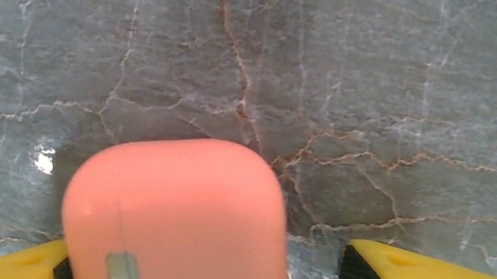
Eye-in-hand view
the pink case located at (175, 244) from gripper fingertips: 2.5 centimeters
